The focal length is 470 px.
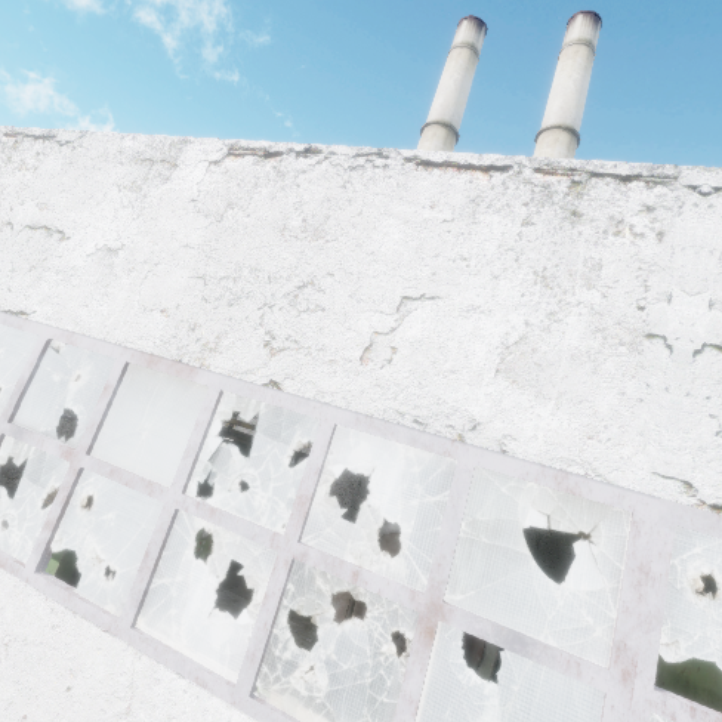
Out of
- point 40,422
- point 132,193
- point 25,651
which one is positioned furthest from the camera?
point 40,422

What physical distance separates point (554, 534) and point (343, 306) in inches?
734

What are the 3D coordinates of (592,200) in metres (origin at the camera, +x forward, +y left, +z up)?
(4.12, -2.09, 1.45)

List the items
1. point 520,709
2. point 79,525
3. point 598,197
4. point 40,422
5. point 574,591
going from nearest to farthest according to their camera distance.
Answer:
point 598,197, point 520,709, point 79,525, point 40,422, point 574,591

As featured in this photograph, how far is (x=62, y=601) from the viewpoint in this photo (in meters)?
4.79

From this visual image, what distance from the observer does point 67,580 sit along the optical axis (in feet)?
36.8

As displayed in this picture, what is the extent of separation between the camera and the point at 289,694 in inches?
380

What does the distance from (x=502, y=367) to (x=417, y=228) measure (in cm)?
162

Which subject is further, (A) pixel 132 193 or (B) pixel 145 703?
(A) pixel 132 193

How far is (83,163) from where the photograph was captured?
6485 mm

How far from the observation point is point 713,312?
142 inches

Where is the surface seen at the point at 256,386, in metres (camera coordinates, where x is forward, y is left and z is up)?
(4.74, 1.03, -0.24)

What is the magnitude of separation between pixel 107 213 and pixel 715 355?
6.73 m

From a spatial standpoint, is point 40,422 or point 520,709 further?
point 40,422

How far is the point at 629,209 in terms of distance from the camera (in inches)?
158

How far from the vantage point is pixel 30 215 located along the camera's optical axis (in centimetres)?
653

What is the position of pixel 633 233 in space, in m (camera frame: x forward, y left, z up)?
(3.94, -2.34, 1.11)

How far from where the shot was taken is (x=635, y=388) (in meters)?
3.65

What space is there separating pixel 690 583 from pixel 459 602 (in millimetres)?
13643

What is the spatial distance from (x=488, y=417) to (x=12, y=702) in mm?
5032

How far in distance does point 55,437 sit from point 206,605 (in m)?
9.74

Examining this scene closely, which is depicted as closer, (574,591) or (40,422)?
(40,422)

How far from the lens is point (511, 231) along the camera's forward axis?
4.29 metres
